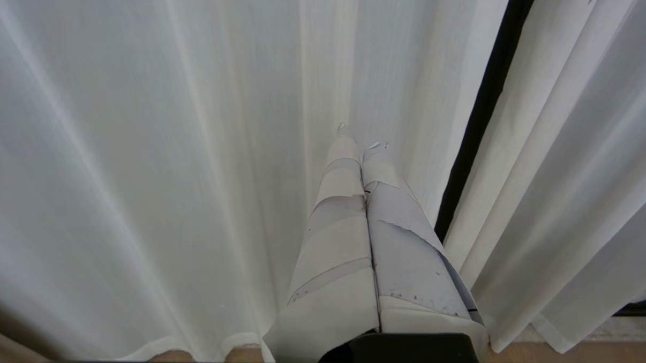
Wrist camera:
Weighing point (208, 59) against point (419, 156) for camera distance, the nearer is point (208, 59).
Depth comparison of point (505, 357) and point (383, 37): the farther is point (505, 357).
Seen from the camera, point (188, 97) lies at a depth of 22.0 inches.
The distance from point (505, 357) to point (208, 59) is 44.8 inches.
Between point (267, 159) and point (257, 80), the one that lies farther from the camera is point (267, 159).
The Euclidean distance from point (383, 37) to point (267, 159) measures 11.3 inches.
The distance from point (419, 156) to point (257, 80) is 12.3 inches.
